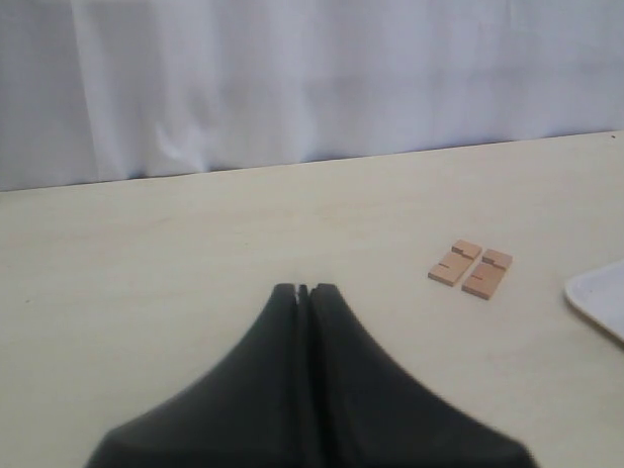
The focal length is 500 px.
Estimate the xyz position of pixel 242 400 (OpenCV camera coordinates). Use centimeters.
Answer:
(-0.9, 2.2, 6.8)

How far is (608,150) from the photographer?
2.273ft

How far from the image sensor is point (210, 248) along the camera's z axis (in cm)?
52.0

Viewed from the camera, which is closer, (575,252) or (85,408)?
(85,408)

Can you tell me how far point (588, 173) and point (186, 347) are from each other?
535 mm

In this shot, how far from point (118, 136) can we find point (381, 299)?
0.408 m

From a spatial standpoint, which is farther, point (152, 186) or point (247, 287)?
point (152, 186)

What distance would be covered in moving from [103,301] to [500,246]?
0.382m

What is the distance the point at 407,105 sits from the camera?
0.677m

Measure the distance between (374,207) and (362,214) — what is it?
0.023 m

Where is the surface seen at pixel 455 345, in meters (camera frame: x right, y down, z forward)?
(0.109, 0.084, 0.385)

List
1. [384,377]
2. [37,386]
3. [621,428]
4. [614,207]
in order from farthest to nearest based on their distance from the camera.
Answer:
[614,207]
[37,386]
[621,428]
[384,377]

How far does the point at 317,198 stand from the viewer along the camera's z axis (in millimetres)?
604

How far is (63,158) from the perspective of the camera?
634mm

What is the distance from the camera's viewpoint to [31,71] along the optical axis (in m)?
0.576

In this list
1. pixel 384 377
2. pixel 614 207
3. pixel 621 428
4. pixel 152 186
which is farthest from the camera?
pixel 152 186

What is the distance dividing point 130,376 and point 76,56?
39.6cm

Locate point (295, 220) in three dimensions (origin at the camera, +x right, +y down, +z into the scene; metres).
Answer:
(-0.018, -0.015, 0.561)

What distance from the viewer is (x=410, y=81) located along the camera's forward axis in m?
0.659

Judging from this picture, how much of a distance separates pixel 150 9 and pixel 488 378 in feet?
1.698

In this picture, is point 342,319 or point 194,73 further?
point 194,73

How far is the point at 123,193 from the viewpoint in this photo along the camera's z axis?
2.066 feet

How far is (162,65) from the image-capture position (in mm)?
596
